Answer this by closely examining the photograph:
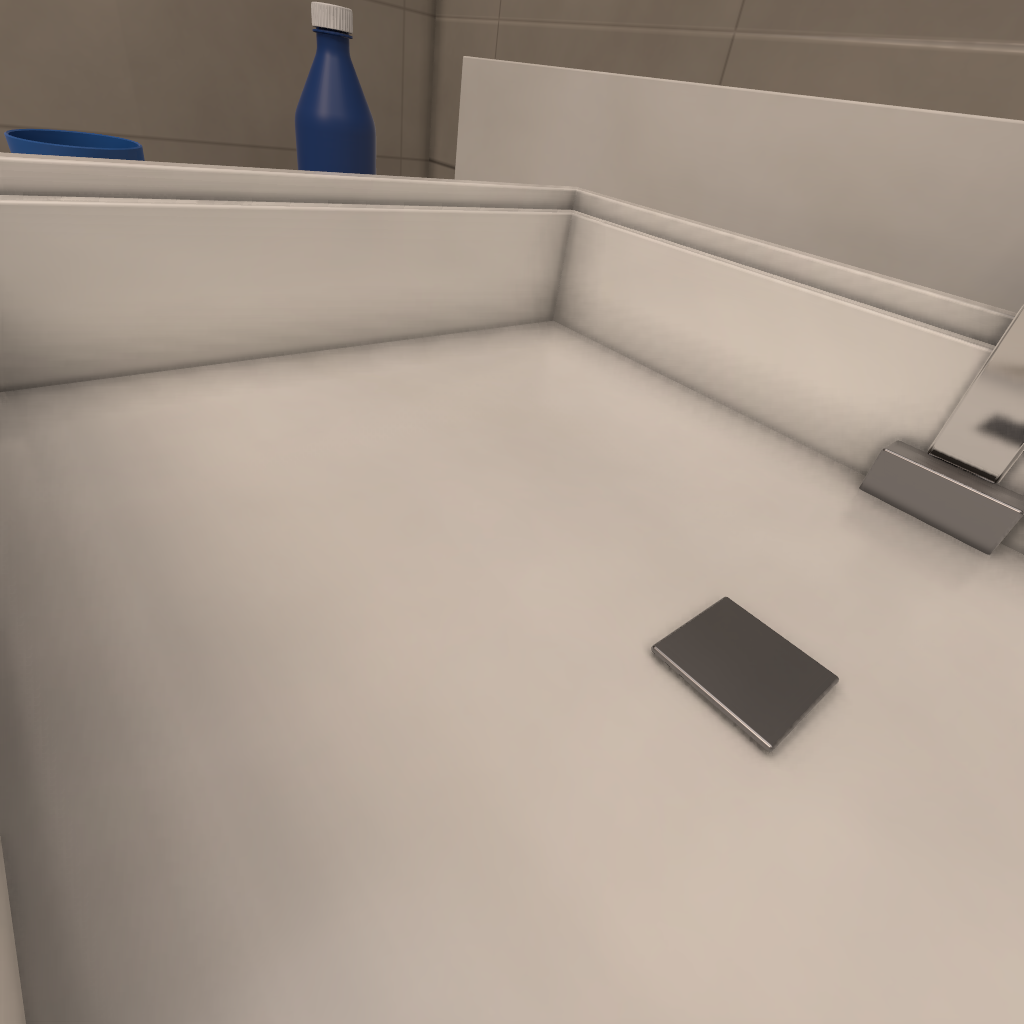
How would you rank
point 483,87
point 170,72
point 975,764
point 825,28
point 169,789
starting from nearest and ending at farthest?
point 169,789, point 975,764, point 483,87, point 825,28, point 170,72

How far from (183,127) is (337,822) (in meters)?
1.511

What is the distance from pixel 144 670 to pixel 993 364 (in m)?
0.391

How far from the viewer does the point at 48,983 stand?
0.378 feet

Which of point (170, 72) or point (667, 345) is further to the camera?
point (170, 72)

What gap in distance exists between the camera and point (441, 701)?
0.593 ft

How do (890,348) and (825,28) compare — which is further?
(825,28)

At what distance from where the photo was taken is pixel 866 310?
0.326 m

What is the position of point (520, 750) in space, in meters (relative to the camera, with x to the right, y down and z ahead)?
(0.003, 0.072, 0.171)

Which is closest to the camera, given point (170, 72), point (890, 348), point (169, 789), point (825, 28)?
point (169, 789)

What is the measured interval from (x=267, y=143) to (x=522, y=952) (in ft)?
5.256

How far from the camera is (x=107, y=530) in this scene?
22.1 cm

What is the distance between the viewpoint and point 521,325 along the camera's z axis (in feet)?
1.613

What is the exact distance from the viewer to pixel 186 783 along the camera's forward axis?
0.150 metres

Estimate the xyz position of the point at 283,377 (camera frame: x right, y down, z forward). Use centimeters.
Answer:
(-14.0, -8.2, 34.8)

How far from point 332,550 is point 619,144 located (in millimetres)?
521

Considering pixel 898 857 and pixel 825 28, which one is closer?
pixel 898 857

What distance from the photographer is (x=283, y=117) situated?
4.242 feet

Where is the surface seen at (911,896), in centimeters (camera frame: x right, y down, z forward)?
(10.7, 10.3, 15.3)

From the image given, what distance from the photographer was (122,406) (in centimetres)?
29.6

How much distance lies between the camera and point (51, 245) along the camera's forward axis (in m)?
0.273

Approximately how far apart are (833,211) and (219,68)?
132.4 centimetres

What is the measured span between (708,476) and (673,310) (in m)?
0.161
